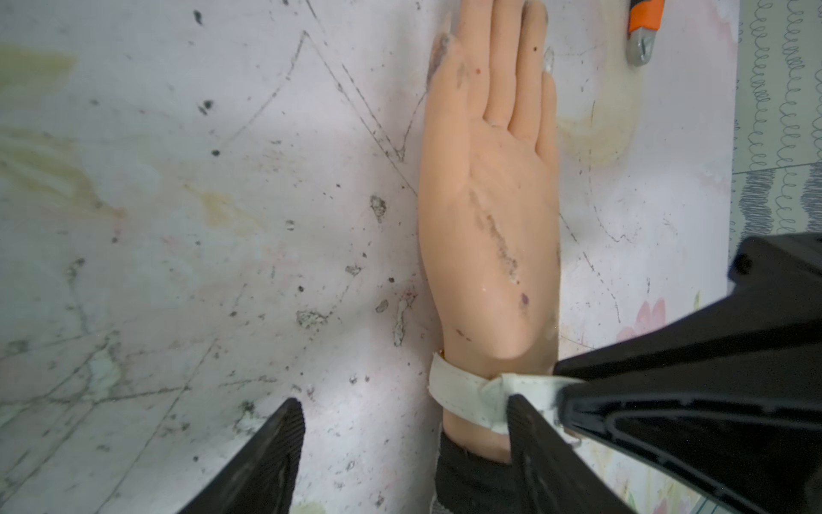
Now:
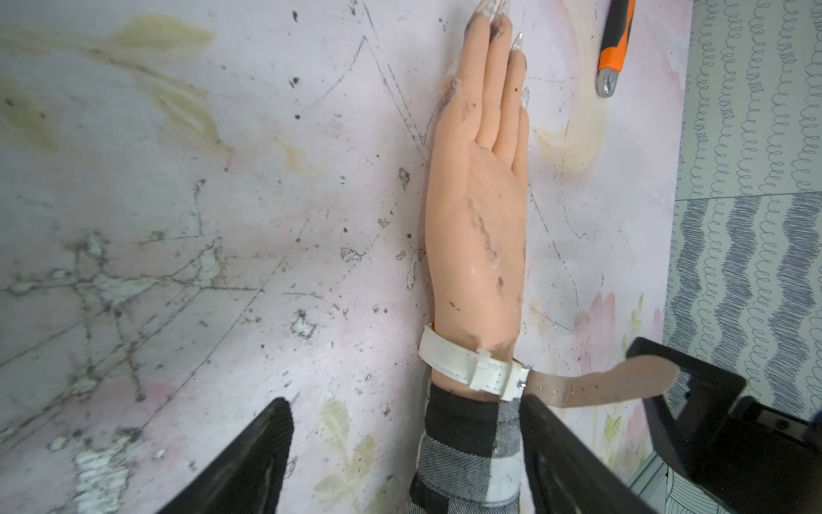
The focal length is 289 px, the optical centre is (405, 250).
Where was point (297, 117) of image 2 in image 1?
[215, 153]
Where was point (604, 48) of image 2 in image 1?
[634, 3]
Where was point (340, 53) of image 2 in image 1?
[270, 58]
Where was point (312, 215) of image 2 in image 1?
[251, 277]
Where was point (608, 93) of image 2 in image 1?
[643, 59]
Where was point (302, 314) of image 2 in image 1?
[249, 406]
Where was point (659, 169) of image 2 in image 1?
[711, 142]
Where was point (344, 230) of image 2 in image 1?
[300, 289]
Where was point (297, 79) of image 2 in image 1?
[210, 102]
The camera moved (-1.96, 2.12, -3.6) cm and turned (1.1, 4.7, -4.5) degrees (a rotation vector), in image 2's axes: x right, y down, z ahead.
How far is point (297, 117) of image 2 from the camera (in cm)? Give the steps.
Same point in image 1: (215, 153)
Lens distortion: small
Corrected for the turn = (215, 153) rotated by (-1.1, -4.7, 4.5) degrees = (189, 137)
Parallax in x = 189 - 297 = -108 px
Pixels from centre = 189 - 405 = -216 px
Depth = (focal length × move right - pixels from centre × move ahead) / parallax = (289 × (-1.96) - (-216) × (-3.6)) / (-108) = (-566.44 - 777.6) / (-108) = -1344.04 / (-108) = 12.4 cm
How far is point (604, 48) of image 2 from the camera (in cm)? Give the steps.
Same point in image 1: (634, 3)
Lens distortion: small, but non-square pixels can throw off triangulation
Depth ≈ 26.9 cm
